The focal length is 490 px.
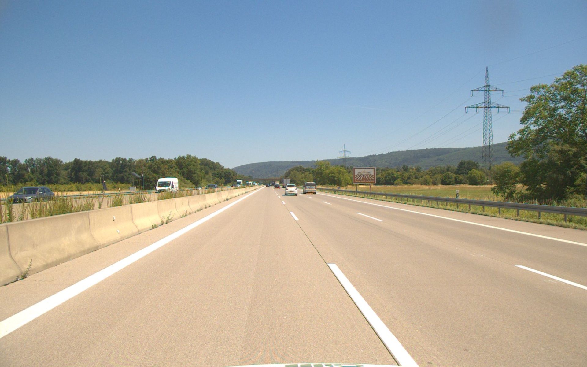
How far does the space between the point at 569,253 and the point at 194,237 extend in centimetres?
977

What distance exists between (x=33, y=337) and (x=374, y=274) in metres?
5.42

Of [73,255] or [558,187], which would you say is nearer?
[73,255]

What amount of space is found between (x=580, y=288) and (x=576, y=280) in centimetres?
73

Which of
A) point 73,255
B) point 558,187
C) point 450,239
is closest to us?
point 73,255

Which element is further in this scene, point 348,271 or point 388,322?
point 348,271

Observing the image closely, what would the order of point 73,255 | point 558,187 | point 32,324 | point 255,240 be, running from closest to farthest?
point 32,324, point 73,255, point 255,240, point 558,187

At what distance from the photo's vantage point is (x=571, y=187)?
3521 centimetres

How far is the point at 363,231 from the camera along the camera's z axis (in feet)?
54.2

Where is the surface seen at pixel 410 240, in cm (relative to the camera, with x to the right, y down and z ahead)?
(321, 162, 1408)

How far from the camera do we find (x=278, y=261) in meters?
9.97

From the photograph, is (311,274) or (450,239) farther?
(450,239)

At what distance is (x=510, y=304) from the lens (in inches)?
257

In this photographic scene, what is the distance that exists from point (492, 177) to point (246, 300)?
125 feet

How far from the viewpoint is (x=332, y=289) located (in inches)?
291

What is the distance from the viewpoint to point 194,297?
6.62 meters

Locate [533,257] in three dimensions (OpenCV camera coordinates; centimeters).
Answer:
(513, 161, 1080)

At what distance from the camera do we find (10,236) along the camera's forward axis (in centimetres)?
785

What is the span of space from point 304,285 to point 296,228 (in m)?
9.68

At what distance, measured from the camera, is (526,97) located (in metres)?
39.6

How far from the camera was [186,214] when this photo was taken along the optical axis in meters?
22.9

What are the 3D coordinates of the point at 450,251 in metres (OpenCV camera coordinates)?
(3.59, 1.61, 11.67)

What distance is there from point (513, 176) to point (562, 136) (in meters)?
6.06
